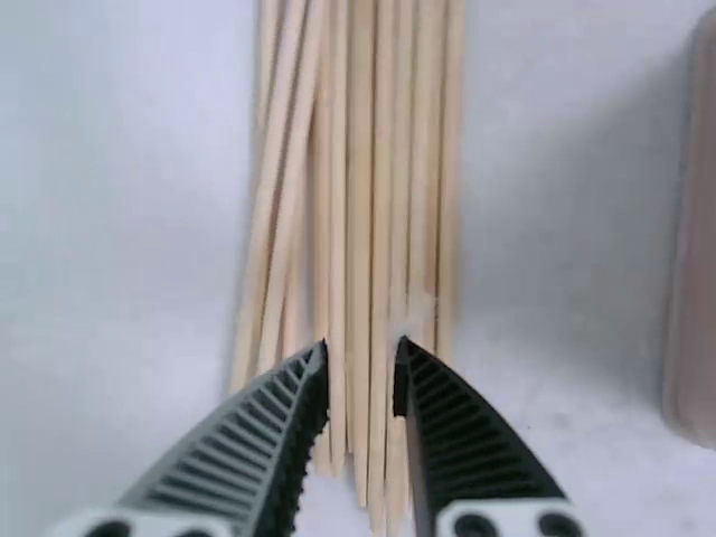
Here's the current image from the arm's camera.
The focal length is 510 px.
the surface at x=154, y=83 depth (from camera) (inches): 6
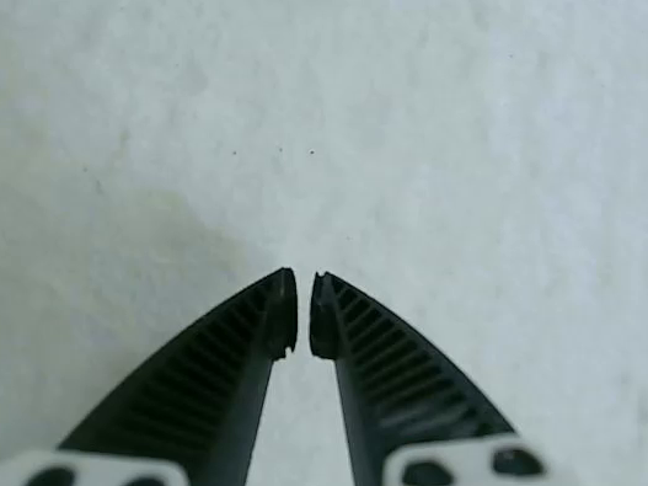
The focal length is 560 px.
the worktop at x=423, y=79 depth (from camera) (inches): 8
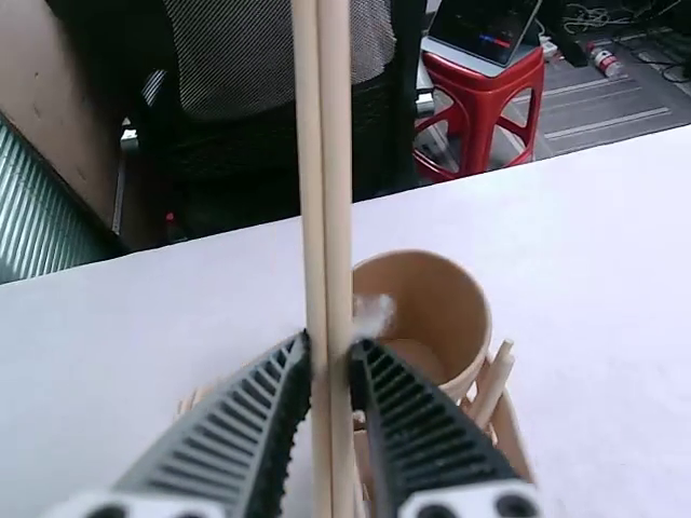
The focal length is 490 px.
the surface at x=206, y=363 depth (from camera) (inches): 16
